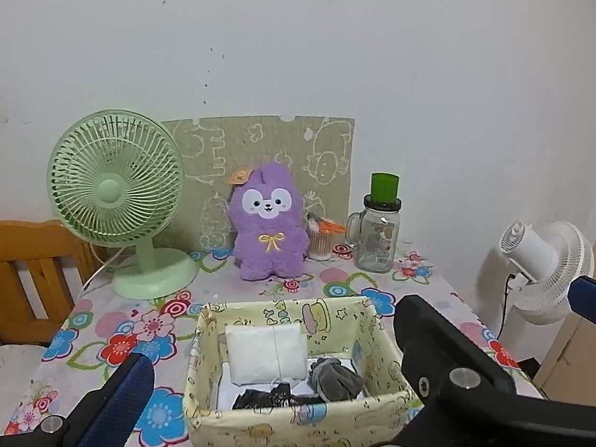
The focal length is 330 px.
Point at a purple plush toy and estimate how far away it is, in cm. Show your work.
Pixel: (267, 207)
Edges: (234, 226), (301, 217)
Size in the image = √((301 - 234)² + (226 - 217)²) = 68 px
Physical size ≈ 12.5 cm
Depth = focal length × physical size / size in the image = 330 × 12.5 / 68 = 60.7 cm
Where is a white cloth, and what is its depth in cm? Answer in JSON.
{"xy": [17, 362], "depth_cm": 46.6}
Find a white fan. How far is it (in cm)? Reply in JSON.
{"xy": [551, 254], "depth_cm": 62.4}
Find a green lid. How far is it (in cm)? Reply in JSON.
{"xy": [384, 183], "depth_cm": 55.6}
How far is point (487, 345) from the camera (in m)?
0.428
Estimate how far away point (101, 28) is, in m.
0.451
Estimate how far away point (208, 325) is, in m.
0.353
